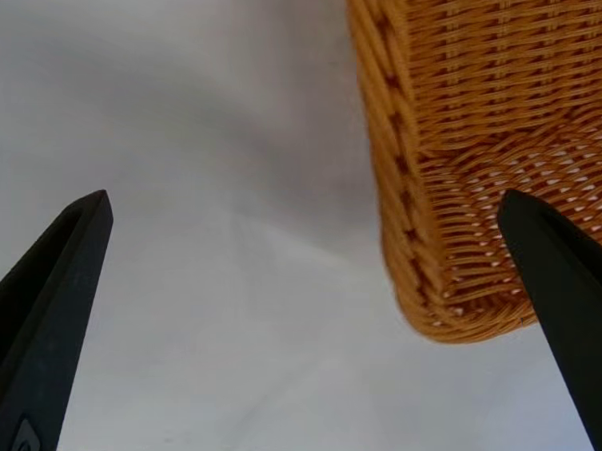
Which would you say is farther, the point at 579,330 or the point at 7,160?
the point at 7,160

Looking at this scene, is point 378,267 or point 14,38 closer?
point 14,38

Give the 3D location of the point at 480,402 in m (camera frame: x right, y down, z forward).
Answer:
(0.127, 0.126, 0.370)

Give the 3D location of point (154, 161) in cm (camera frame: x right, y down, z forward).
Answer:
(-6.4, -2.8, 22.3)

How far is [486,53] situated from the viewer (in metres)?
0.232

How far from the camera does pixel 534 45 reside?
0.237m

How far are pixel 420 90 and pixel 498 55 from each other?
0.039m

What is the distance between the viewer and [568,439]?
428 millimetres

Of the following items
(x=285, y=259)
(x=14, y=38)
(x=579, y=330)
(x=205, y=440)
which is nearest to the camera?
(x=579, y=330)

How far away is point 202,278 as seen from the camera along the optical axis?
258 millimetres

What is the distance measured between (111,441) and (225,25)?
237mm

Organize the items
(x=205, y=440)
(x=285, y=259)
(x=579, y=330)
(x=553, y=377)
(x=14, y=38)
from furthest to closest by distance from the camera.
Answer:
(x=553, y=377) → (x=205, y=440) → (x=285, y=259) → (x=14, y=38) → (x=579, y=330)

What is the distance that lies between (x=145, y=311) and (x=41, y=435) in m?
0.182

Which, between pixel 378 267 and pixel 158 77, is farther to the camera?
pixel 378 267

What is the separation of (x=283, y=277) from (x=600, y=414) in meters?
0.191

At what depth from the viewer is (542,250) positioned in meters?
0.107

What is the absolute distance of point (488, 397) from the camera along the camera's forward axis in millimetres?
371

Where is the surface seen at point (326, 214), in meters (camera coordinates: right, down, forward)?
(0.012, -0.006, 0.261)

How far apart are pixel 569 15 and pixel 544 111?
0.043m

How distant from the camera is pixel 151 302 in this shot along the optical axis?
25.6 centimetres

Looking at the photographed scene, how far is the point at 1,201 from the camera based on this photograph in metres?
0.212

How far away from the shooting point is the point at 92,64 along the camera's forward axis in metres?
0.198

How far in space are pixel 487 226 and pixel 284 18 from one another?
0.399 ft
